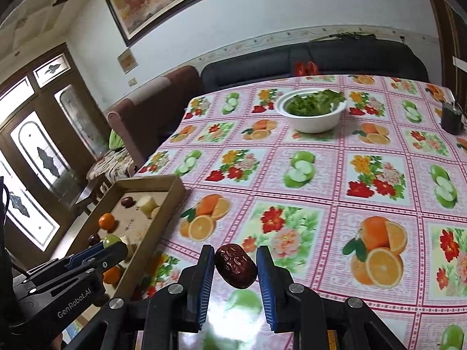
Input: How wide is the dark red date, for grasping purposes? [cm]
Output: 2
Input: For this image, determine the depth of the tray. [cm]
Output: 30
